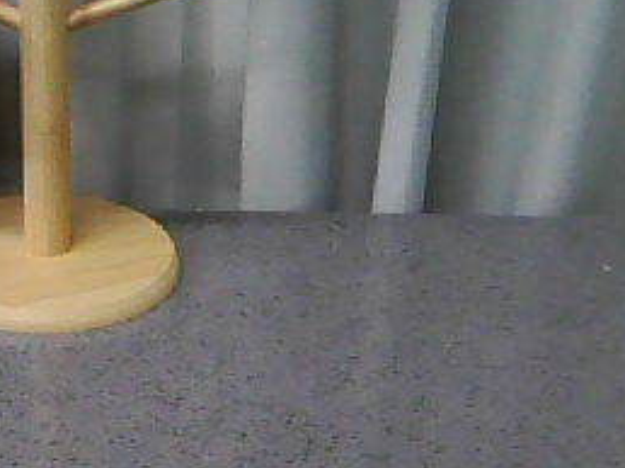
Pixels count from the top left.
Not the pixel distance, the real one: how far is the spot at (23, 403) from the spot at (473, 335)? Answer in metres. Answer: 0.237 metres
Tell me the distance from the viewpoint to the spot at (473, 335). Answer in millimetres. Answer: 627 millimetres
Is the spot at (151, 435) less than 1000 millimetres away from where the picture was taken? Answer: yes
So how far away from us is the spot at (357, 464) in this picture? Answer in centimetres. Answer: 51.5 centimetres
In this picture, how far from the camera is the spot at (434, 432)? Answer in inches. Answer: 21.4 inches
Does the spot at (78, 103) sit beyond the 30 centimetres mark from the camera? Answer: yes
